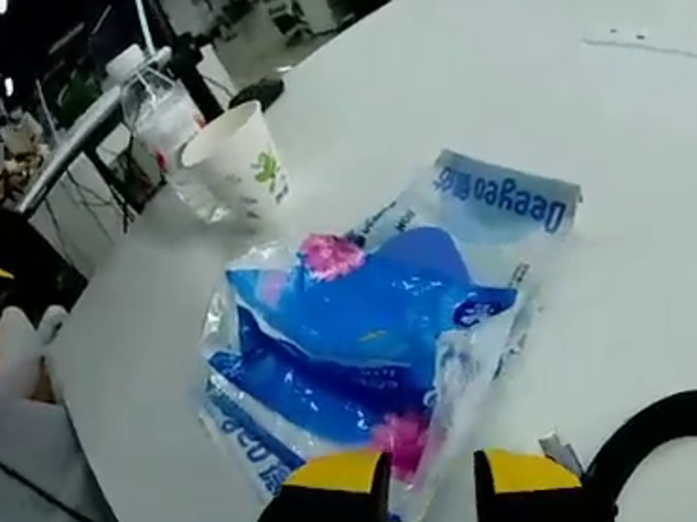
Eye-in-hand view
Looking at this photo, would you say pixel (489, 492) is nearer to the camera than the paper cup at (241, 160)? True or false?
True.
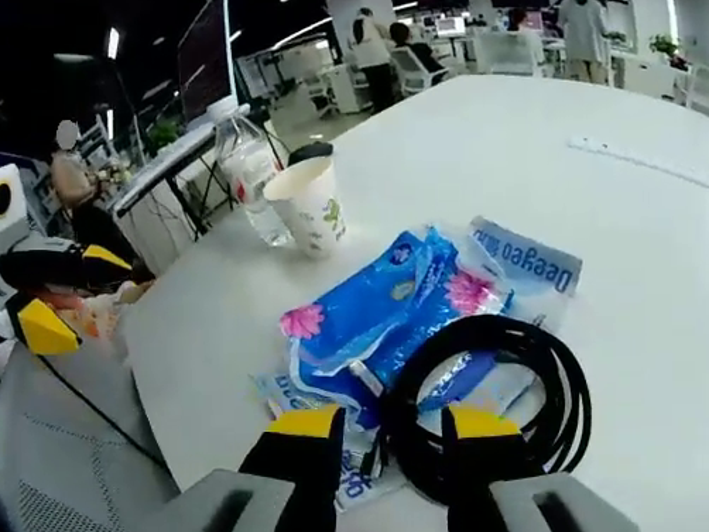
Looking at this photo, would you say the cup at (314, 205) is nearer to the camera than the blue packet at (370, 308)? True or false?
False.
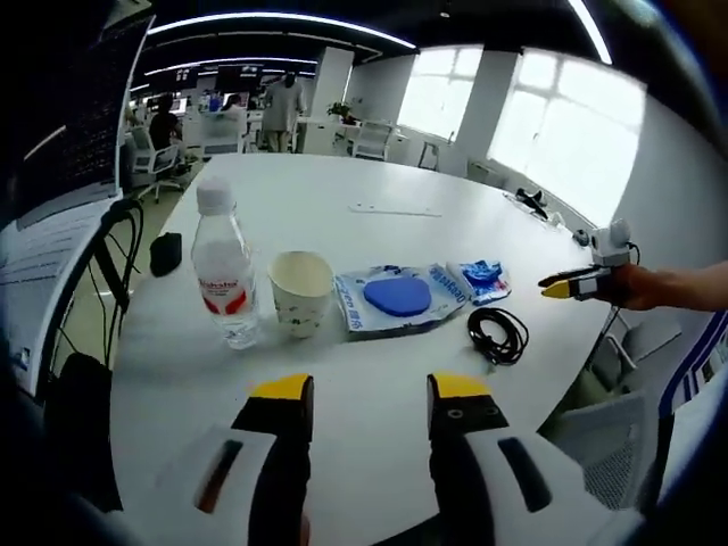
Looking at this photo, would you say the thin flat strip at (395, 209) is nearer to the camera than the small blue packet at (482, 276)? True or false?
False.
